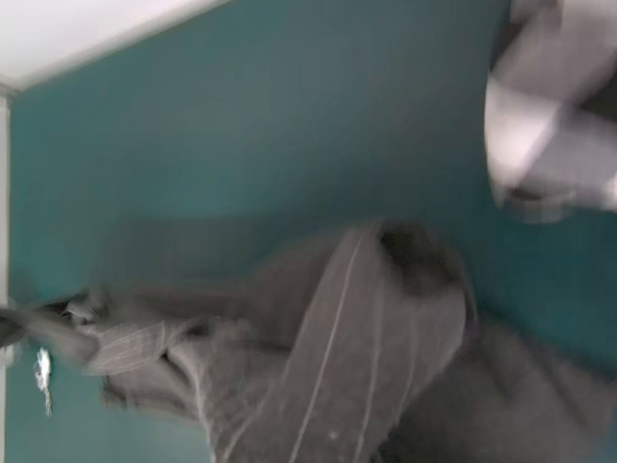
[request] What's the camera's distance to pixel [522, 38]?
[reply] about 8.6 in
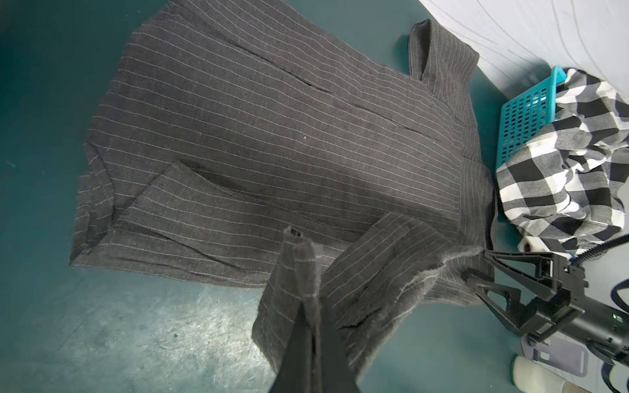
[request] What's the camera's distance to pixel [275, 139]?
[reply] about 10.4 in
